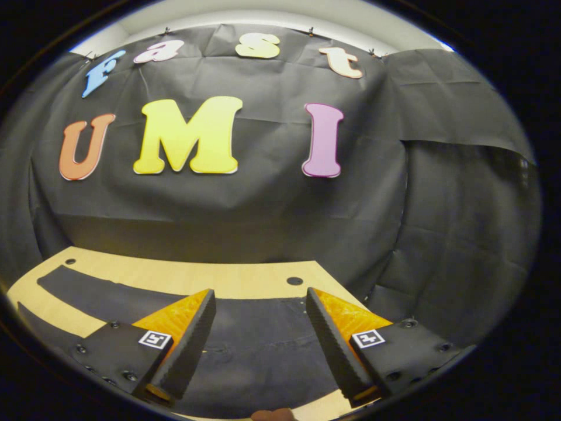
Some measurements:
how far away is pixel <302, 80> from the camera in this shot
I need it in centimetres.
It's about 67 centimetres away.
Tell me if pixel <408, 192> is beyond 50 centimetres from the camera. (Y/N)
Y
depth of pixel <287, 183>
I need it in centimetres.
I'd say 73 centimetres.
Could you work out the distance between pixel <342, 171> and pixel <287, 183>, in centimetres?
Roughly 27 centimetres in a straight line.
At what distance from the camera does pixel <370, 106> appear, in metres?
0.77 metres from the camera.
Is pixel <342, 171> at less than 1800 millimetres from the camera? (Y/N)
Y
